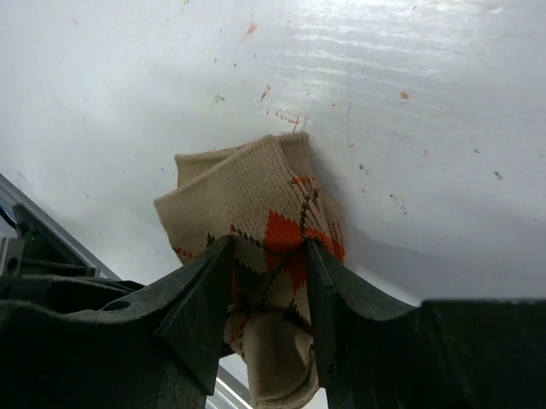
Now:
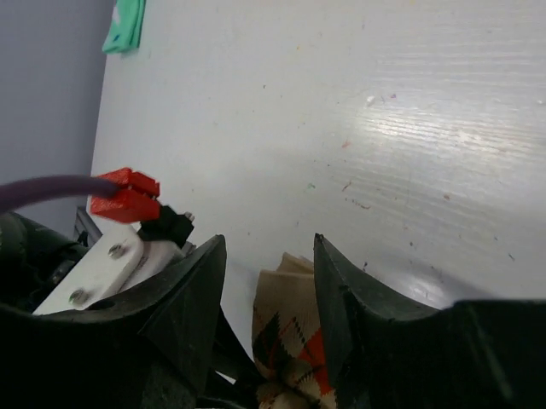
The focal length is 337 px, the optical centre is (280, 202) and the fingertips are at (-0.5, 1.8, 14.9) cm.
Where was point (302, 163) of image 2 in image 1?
[201, 66]
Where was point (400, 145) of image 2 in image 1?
[328, 21]
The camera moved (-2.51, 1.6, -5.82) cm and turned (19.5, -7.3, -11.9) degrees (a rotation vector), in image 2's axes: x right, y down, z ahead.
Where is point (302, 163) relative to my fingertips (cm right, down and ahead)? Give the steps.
In image 1: (201, 66)
Lens distortion: small
Corrected for the turn = (201, 66) rotated by (-19.5, 7.3, 11.9) degrees = (265, 180)
Shift in x = 265 − 302 = -37 px
Pixels from centre = 265 − 280 = -15 px
Depth = (focal length × move right − pixels from centre × move ahead) / shift = (337 × (-2.51) − (-15) × (-5.82)) / (-37) = (-845.87 − 87.3) / (-37) = -933.17 / (-37) = 25.2 cm
Right of the camera = (x − centre x) × depth / focal length = (302 − 280) × 25.2 / 337 = 1.6 cm
Down from the camera = (y − centre y) × depth / focal length = (163 − 202) × 25.2 / 337 = -2.9 cm
Offset = (right, down, depth) − fingertips = (1.6, -2.9, 25.2) − (-0.5, 1.8, 14.9) = (2.1, -4.7, 10.3) cm
If I closed now, would that point be between the fingertips? no
